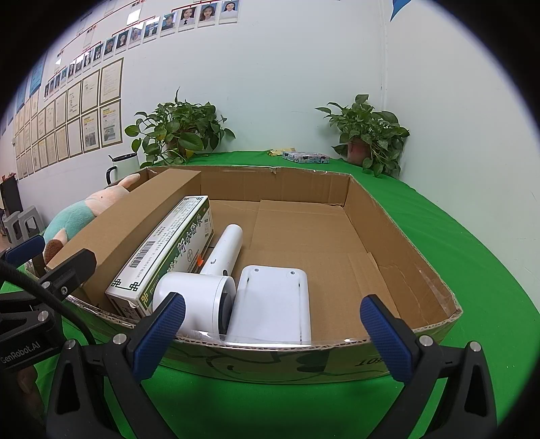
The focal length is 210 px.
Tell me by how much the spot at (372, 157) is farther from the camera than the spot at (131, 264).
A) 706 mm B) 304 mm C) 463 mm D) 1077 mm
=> A) 706 mm
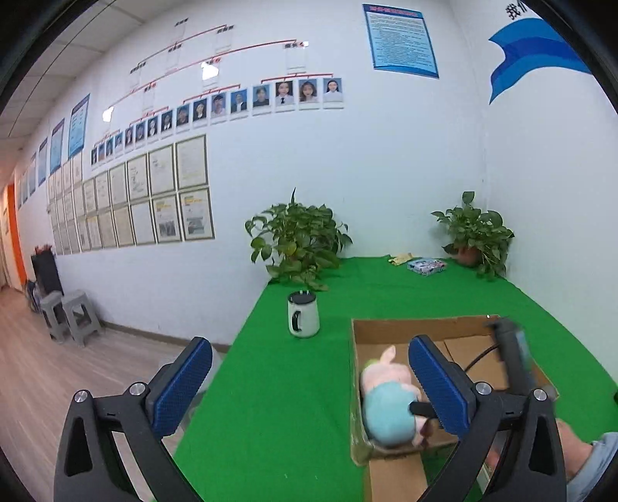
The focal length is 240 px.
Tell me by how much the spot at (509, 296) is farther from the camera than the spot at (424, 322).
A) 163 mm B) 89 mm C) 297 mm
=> A) 163 mm
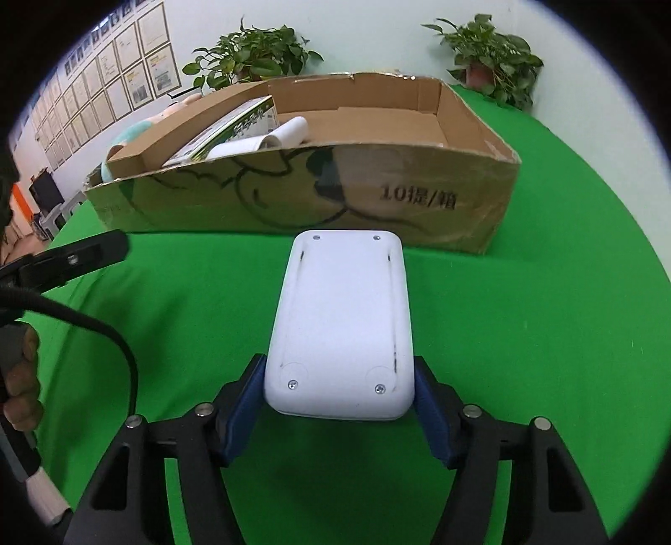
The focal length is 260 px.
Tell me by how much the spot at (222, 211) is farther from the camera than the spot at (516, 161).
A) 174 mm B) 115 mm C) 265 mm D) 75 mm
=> D) 75 mm
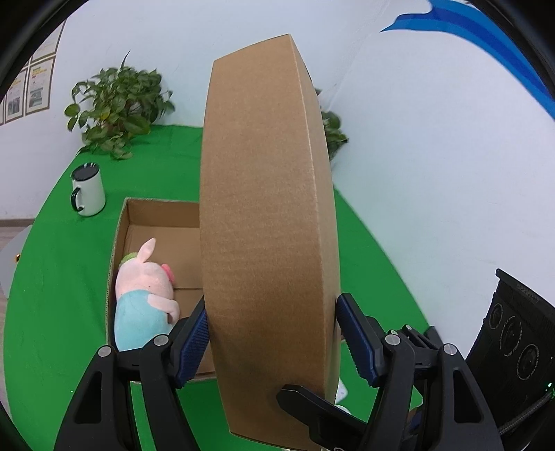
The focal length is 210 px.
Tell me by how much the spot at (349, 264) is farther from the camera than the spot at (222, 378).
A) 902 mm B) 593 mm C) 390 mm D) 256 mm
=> B) 593 mm
